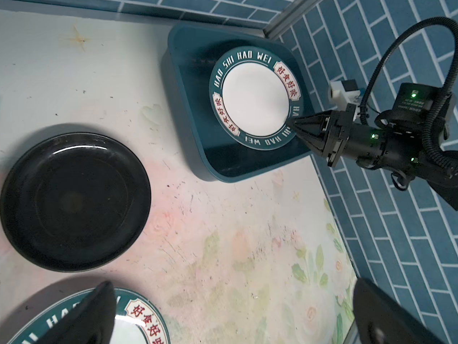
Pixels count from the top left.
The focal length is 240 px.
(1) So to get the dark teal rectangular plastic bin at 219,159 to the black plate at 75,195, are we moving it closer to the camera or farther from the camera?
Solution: closer
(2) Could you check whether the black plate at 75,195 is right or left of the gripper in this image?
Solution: left
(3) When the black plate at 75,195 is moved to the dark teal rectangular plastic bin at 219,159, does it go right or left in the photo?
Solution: right
